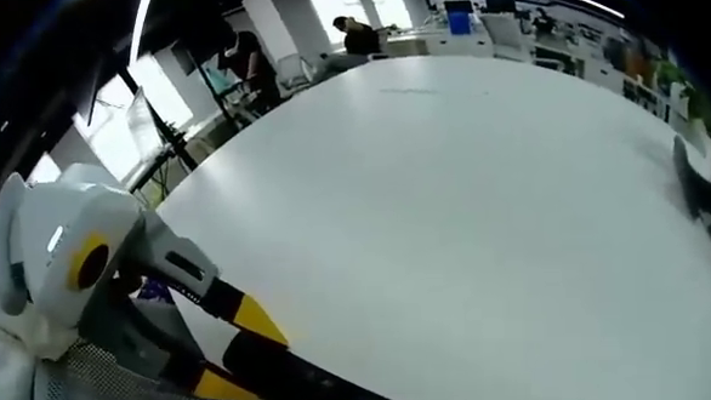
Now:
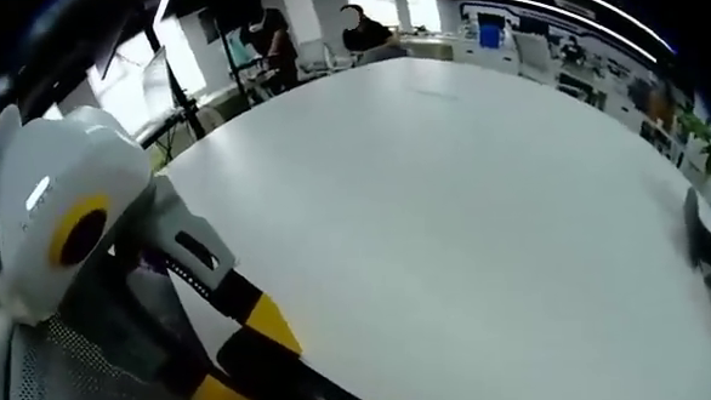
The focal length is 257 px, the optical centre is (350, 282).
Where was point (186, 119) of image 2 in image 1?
[176, 153]
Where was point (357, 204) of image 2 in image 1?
[344, 208]
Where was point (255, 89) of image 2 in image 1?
[240, 112]
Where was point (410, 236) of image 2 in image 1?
[398, 231]
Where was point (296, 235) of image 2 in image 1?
[290, 247]
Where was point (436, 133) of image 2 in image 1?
[415, 128]
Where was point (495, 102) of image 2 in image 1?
[471, 87]
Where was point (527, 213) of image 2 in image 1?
[513, 190]
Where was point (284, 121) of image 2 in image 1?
[270, 140]
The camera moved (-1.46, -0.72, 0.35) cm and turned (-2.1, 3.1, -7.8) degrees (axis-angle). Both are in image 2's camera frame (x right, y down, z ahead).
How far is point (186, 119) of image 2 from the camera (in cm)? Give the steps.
In image 1: (176, 153)
Lens distortion: too large to triangulate
Depth by eye ≈ 56.0 cm
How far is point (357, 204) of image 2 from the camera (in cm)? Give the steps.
In image 1: (344, 208)
Lens distortion: small
With the camera's turn undone = (344, 208) rotated by (2.1, -3.1, 7.8) degrees = (341, 196)
Shift in x = 341 - 357 = -16 px
Pixels from centre = 341 - 350 = -9 px
Depth = (focal length × move right - pixels from centre × move ahead) / shift = (257 × (-1.46) - (-9) × 0.35) / (-16) = (-375.22 - (-3.15)) / (-16) = -372.07 / (-16) = 23.3 cm
